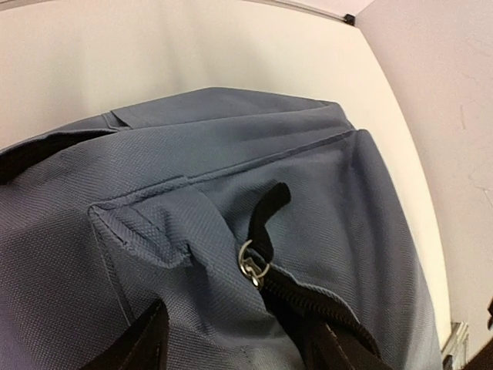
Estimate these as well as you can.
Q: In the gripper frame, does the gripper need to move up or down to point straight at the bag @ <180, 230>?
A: up
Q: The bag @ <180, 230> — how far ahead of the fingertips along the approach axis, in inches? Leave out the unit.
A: 0.7
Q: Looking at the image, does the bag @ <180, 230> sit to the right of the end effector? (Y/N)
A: N
